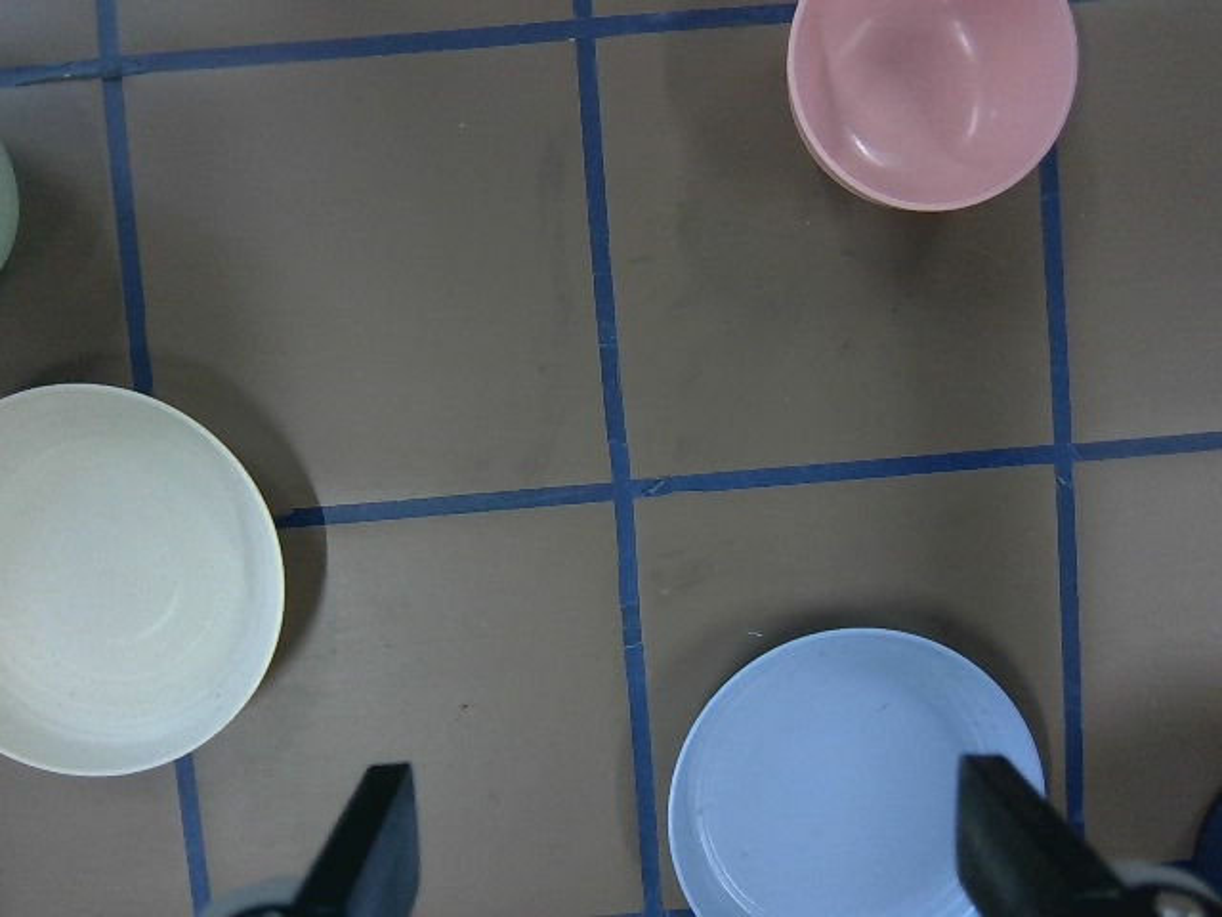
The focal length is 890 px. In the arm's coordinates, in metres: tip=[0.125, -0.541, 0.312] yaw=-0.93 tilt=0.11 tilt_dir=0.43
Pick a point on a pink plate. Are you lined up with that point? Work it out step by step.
Pink plate: pixel (930, 104)
Going straight down, the gripper lands at: (627, 563)
Error right in the picture ~ 0.160 m
Error up in the picture ~ 0.234 m
Picture right, in the arm's axes = (cos(yaw), sin(yaw)) = (cos(-0.93), sin(-0.93)) = (0.598, -0.802)
Picture up, in the arm's axes = (-sin(yaw), cos(yaw)) = (0.802, 0.598)
Move = error right * picture right + error up * picture up = 0.160 * (0.598, -0.802) + 0.234 * (0.802, 0.598) = (0.283, 0.012) m
New position = tip + move = (0.125, -0.541) + (0.283, 0.012) = (0.408, -0.529) m
Distance to move = sqrt(0.283**2 + 0.012**2) = 0.283 m
Lined up (within 0.02 m)? 0.283 >= 0.02, so no
